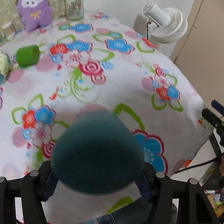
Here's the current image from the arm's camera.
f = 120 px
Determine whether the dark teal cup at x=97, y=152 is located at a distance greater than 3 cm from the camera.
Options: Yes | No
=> Yes
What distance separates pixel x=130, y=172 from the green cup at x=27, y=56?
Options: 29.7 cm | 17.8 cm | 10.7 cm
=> 29.7 cm
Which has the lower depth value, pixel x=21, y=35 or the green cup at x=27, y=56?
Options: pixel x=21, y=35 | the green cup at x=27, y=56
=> the green cup at x=27, y=56
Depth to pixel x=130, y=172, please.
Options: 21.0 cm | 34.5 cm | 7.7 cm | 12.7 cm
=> 7.7 cm
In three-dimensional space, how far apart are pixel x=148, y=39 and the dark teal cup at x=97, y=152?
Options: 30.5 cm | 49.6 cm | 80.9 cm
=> 80.9 cm
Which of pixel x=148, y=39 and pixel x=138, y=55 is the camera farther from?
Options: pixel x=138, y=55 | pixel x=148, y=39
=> pixel x=148, y=39
